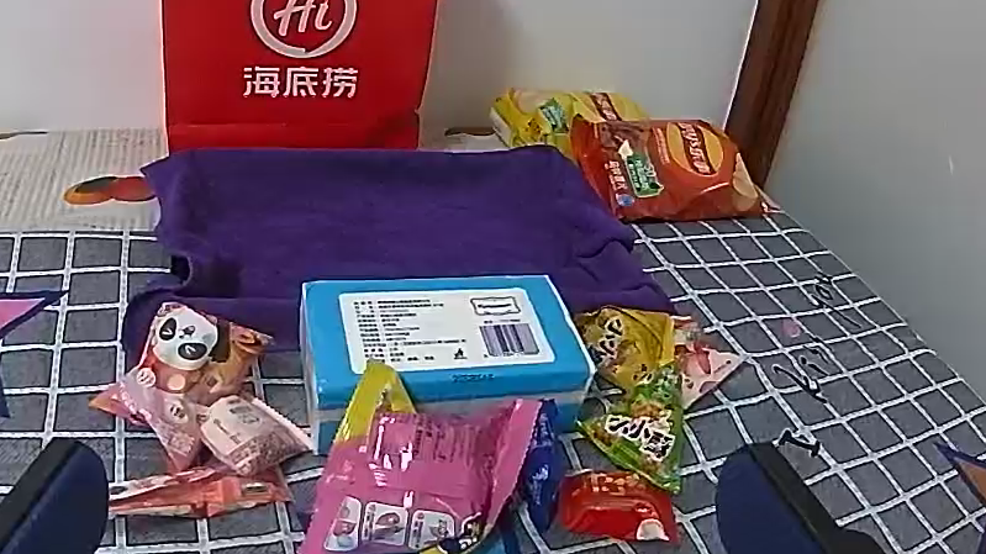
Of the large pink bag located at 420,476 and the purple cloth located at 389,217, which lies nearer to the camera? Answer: The large pink bag
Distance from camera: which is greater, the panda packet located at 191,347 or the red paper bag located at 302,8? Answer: The red paper bag
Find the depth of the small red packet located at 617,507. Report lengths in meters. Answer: 0.368 meters
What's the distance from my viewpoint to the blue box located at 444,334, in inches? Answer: 16.5 inches
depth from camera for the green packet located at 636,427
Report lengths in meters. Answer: 0.409 meters
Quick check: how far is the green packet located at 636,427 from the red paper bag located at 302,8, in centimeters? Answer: 40.0 centimeters
